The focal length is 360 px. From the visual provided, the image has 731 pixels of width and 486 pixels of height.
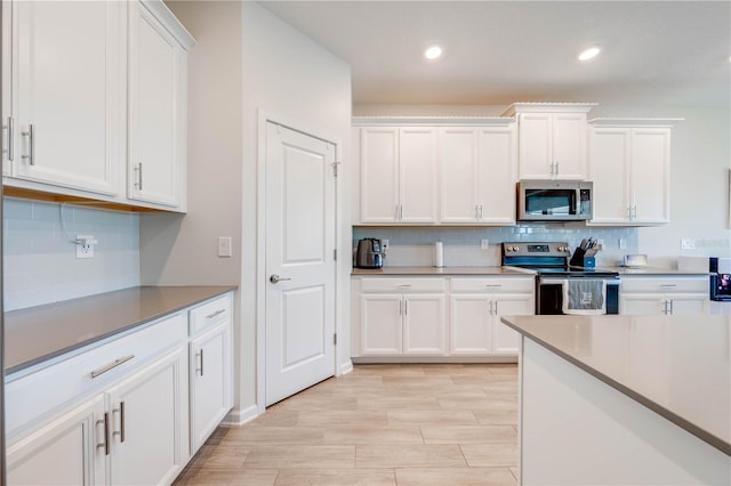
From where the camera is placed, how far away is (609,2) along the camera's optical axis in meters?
2.46

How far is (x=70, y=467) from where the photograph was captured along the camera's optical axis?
1056mm

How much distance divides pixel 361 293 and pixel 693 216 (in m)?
3.93

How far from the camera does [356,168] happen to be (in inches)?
144

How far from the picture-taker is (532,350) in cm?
130

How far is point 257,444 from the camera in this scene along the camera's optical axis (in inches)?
83.4

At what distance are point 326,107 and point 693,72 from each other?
11.3 ft

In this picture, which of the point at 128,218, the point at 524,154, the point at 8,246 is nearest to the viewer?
the point at 8,246

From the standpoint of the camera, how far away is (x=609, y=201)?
146 inches

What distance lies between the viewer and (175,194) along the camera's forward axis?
219 cm

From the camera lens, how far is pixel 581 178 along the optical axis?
367cm

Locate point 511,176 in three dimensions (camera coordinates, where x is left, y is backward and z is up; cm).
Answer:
(-148, -368, 68)

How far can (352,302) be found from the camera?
133 inches

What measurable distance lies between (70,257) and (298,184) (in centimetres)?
147

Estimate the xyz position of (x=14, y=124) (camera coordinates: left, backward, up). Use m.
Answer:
(1.15, -1.19, 0.39)

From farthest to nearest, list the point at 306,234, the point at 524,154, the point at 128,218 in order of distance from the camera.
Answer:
the point at 524,154 → the point at 306,234 → the point at 128,218

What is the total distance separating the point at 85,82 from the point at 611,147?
4.30 metres

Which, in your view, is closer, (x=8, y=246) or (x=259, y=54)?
(x=8, y=246)

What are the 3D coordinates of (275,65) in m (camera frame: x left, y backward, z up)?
(0.65, -2.61, 1.28)

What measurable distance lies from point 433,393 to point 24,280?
2.57 m

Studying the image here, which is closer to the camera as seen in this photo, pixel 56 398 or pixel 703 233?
pixel 56 398

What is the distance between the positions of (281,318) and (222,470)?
99cm

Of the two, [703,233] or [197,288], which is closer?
[197,288]
